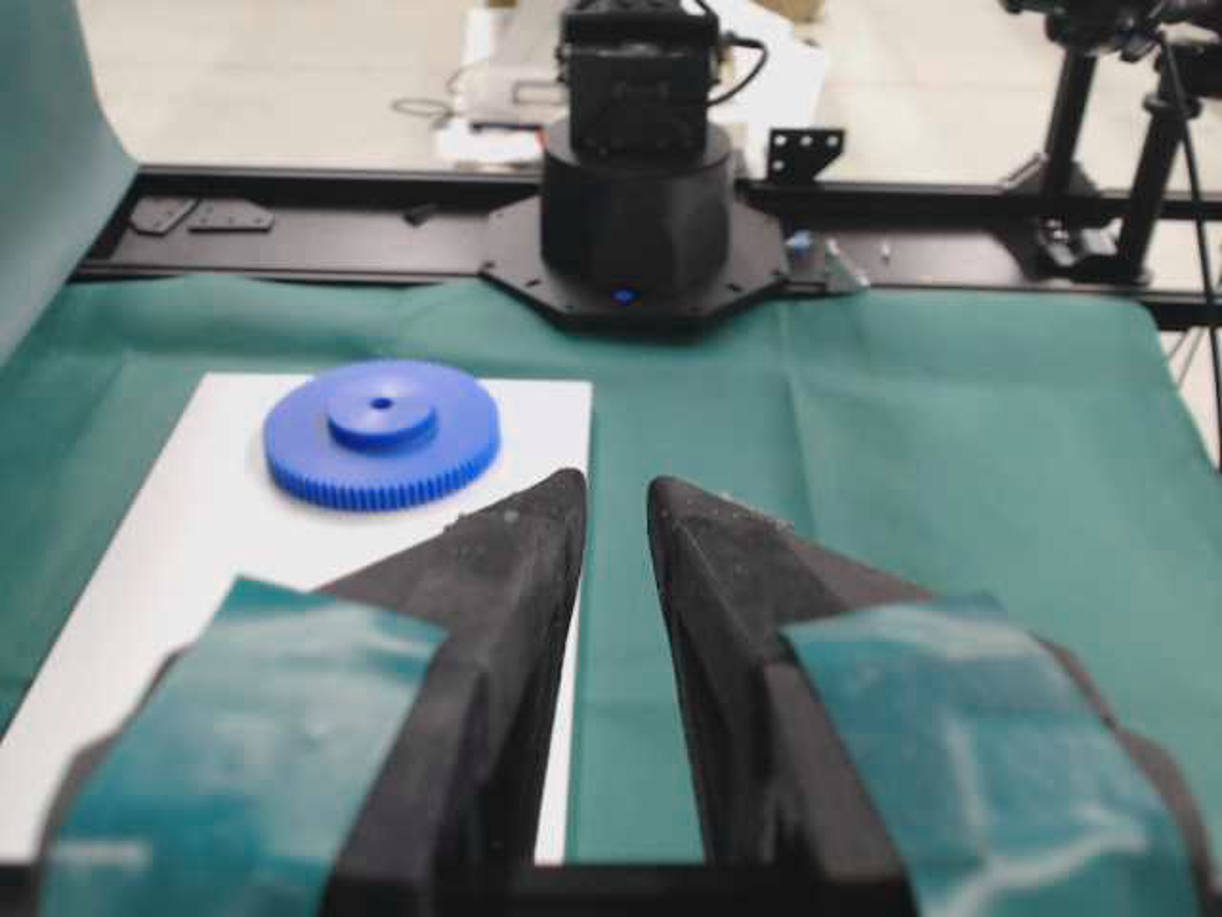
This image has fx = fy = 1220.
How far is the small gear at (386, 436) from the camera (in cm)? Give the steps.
True size ≈ 13.3 cm
Edges: (264, 436), (499, 436)
Apparent size = 499 - 264 = 235 px
Distance = focal length · true size / apparent size = 1220 · 13.3 / 235 = 69.0 cm
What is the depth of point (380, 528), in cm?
64.5
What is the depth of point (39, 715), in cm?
53.1
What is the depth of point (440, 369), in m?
0.750
